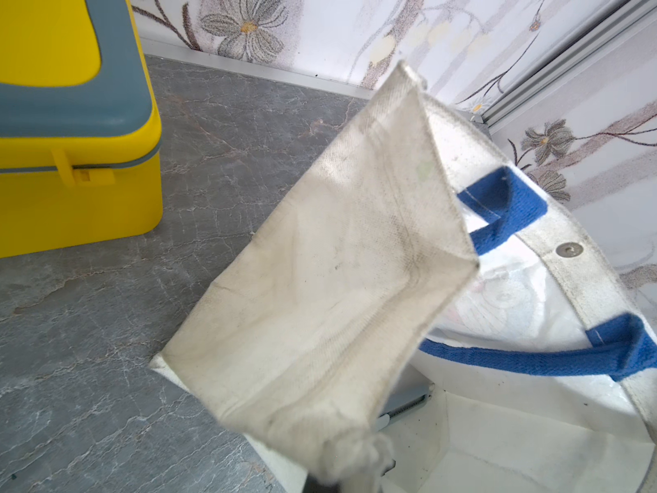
How far from the camera would you say the spot at (193, 475) is?
[a] 6.3 in
[b] 9.0 in
Answer: [b] 9.0 in
Camera distance of the spot at (533, 17)?
[a] 6.2 in
[b] 10.5 in
[c] 17.8 in
Answer: [c] 17.8 in
whats closer to the camera the spot at (605, 90) or the spot at (490, 282)
[a] the spot at (605, 90)
[b] the spot at (490, 282)
Answer: [b] the spot at (490, 282)
